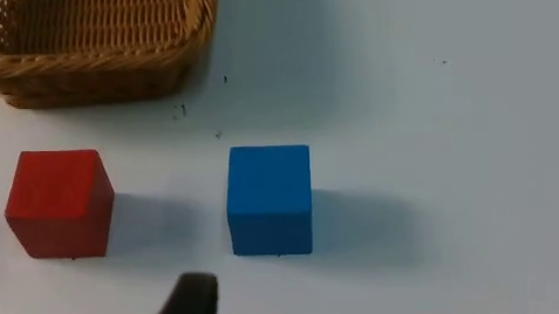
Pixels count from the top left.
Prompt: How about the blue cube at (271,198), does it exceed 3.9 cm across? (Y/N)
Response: Y

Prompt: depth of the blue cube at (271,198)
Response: 41.6 cm

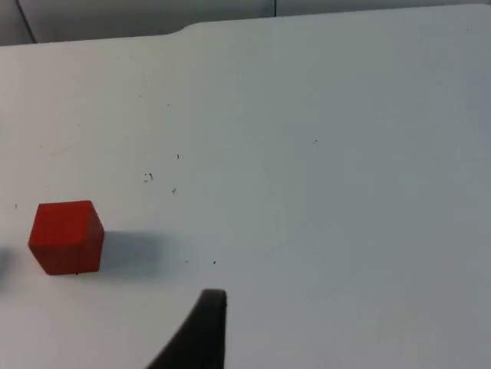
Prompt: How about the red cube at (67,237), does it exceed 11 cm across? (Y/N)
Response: N

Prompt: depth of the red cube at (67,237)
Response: 42.1 cm

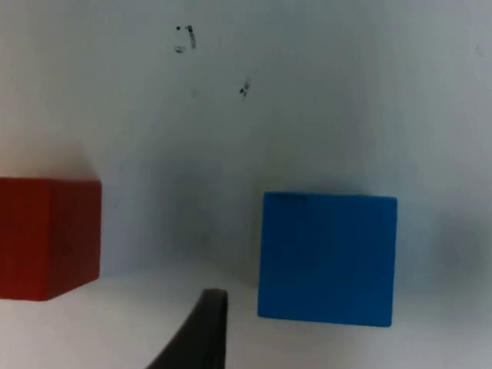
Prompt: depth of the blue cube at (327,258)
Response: 17.6 cm

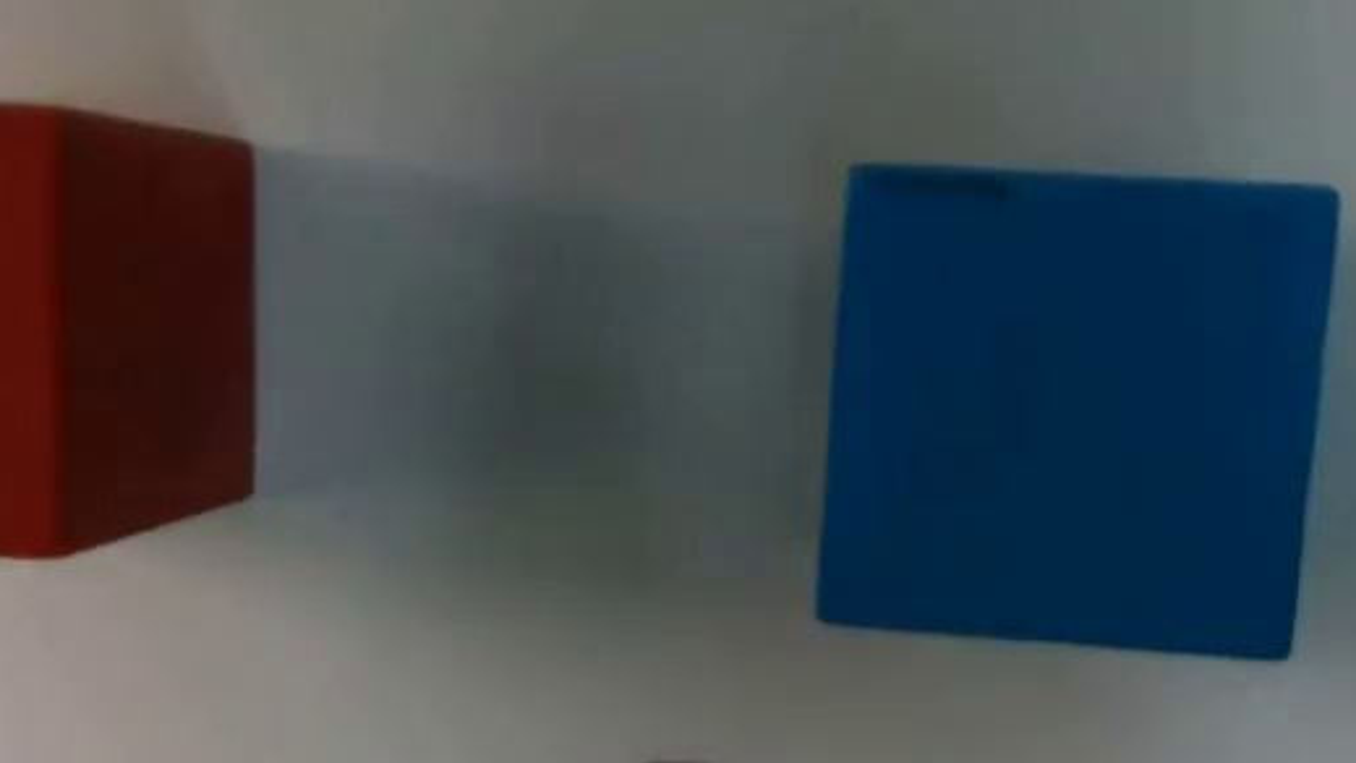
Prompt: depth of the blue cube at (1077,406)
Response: 16.4 cm

